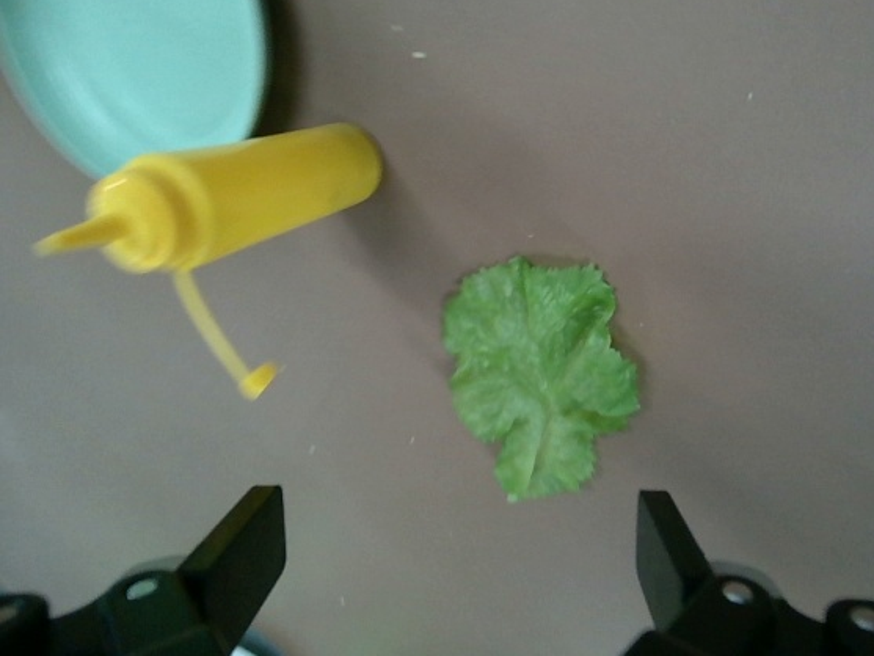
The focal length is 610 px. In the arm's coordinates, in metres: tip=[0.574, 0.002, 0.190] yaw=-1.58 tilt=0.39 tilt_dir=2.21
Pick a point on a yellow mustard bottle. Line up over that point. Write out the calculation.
Yellow mustard bottle: at (173, 212)
Where the gripper would land: (588, 281)
Offset right in the picture ≈ -0.134 m
Offset up in the picture ≈ 0.060 m
Picture right, in the arm's axes = (cos(yaw), sin(yaw)) = (cos(-1.58), sin(-1.58)) = (-0.009, -1.000)
Picture up, in the arm's axes = (-sin(yaw), cos(yaw)) = (1.000, -0.009)
Move = offset right × picture right + offset up × picture up = -0.134 × (-0.009, -1.000) + 0.060 × (1.000, -0.009) = (0.061, 0.133) m
New position = tip + move = (0.574, 0.002) + (0.061, 0.133) = (0.635, 0.135) m
Distance to move = √(0.061² + 0.133²) = 0.146 m
Lined up before the move (within 0.02 m)? 0.146 ≥ 0.02, so no
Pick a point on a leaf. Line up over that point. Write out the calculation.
Leaf: at (542, 385)
Where the gripper would land: (588, 281)
Offset right in the picture ≈ -0.024 m
Offset up in the picture ≈ -0.066 m
Picture right, in the arm's axes = (cos(yaw), sin(yaw)) = (cos(-1.58), sin(-1.58)) = (-0.009, -1.000)
Picture up, in the arm's axes = (-sin(yaw), cos(yaw)) = (1.000, -0.009)
Move = offset right × picture right + offset up × picture up = -0.024 × (-0.009, -1.000) + (-0.066) × (1.000, -0.009) = (-0.066, 0.025) m
New position = tip + move = (0.574, 0.002) + (-0.066, 0.025) = (0.508, 0.027) m
Distance to move = √((-0.066)² + 0.025²) = 0.071 m
Lined up before the move (within 0.02 m)? 0.071 ≥ 0.02, so no
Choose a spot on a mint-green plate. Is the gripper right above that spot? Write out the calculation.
Mint-green plate: at (134, 47)
Where the gripper would land: (588, 281)
Offset right in the picture ≈ -0.291 m
Offset up in the picture ≈ 0.122 m
Picture right, in the arm's axes = (cos(yaw), sin(yaw)) = (cos(-1.58), sin(-1.58)) = (-0.009, -1.000)
Picture up, in the arm's axes = (-sin(yaw), cos(yaw)) = (1.000, -0.009)
Move = offset right × picture right + offset up × picture up = -0.291 × (-0.009, -1.000) + 0.122 × (1.000, -0.009) = (0.125, 0.290) m
New position = tip + move = (0.574, 0.002) + (0.125, 0.290) = (0.699, 0.292) m
Distance to move = √(0.125² + 0.290²) = 0.316 m
Lined up (within 0.02 m)? 0.316 ≥ 0.02, so no
